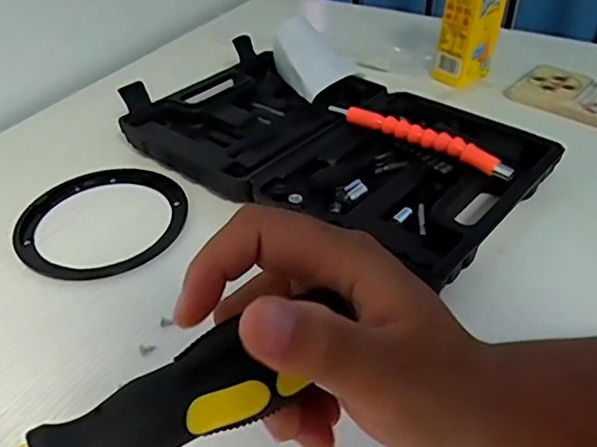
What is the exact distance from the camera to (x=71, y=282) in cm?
41.5

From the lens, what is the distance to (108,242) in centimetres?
44.7

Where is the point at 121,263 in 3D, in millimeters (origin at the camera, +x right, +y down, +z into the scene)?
(-133, 30, 431)

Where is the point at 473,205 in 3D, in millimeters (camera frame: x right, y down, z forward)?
(152, -16, 503)

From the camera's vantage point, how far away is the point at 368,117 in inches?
19.83

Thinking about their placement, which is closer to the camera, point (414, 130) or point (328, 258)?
point (328, 258)

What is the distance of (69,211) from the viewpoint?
0.476 meters

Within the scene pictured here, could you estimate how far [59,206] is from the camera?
0.481 m

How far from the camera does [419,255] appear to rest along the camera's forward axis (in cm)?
39.5

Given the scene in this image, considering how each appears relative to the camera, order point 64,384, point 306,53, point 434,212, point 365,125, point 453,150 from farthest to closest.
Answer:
1. point 306,53
2. point 365,125
3. point 453,150
4. point 434,212
5. point 64,384

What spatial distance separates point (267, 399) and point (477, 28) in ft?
1.738

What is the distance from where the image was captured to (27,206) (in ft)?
1.569

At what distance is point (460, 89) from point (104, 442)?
0.596 m

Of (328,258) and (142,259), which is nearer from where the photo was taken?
(328,258)

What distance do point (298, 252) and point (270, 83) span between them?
0.480m

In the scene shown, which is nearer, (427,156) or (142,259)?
(142,259)

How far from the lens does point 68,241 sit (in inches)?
17.66

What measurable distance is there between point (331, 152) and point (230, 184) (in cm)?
9.2

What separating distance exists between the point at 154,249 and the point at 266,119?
190mm

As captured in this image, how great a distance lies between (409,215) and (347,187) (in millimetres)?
58

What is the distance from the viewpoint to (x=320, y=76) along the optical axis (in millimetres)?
587

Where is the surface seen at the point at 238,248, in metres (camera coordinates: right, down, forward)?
(-0.019, 0.008, 0.182)

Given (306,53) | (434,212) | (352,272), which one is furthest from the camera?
(306,53)
